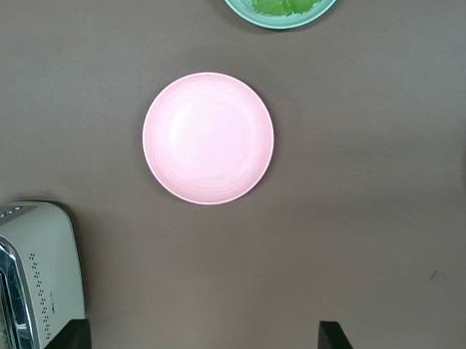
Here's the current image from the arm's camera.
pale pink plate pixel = (x=207, y=139)
